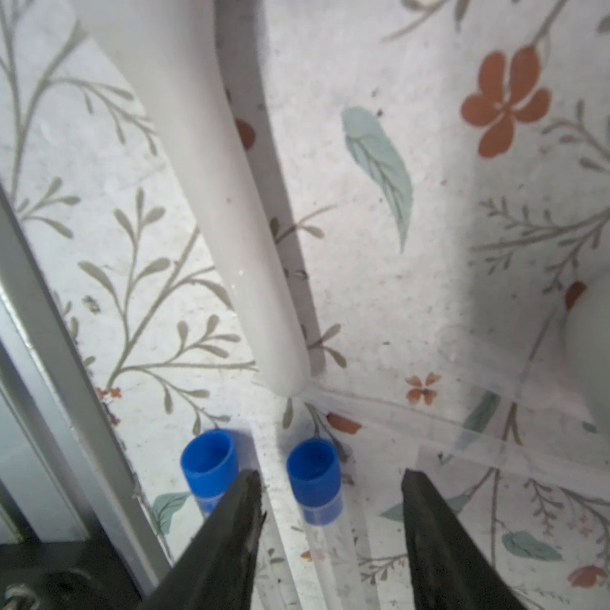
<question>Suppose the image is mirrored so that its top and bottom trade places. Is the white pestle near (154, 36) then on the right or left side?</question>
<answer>left</answer>
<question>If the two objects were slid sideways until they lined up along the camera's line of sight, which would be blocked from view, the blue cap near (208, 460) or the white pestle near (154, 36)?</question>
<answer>the blue cap</answer>
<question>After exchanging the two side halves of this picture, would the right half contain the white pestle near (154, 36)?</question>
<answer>yes</answer>
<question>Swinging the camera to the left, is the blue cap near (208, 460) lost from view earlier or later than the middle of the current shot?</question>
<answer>later</answer>
